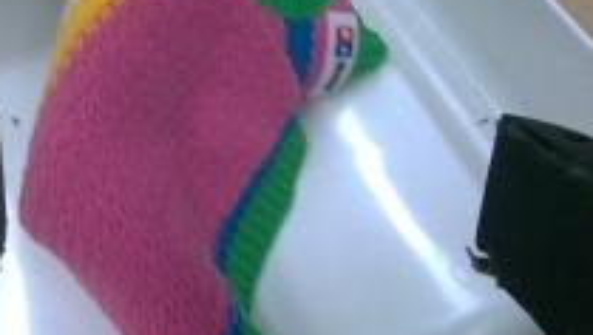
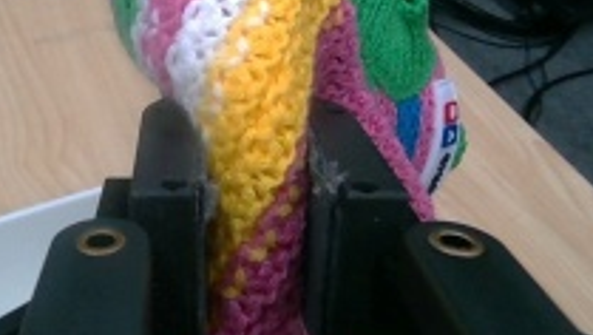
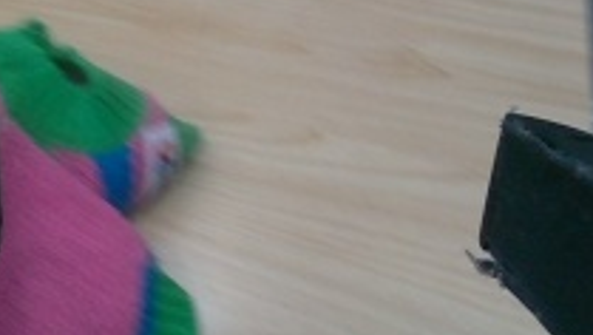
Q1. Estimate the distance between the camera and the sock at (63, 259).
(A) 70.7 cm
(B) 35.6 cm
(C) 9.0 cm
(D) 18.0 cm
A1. (D)

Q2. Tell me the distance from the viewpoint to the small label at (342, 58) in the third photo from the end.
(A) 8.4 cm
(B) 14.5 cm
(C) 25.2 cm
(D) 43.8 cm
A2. (C)

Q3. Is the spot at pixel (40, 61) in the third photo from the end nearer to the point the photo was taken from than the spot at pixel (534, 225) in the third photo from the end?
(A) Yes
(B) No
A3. (B)

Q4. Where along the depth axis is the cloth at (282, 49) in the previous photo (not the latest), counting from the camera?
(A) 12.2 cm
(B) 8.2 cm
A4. (B)

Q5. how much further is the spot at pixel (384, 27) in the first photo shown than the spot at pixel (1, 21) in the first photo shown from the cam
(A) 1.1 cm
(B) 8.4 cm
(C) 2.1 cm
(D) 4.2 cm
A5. (D)

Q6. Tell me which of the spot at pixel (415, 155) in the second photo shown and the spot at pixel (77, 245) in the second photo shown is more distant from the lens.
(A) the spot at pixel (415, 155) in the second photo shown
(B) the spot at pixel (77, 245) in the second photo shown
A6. (A)

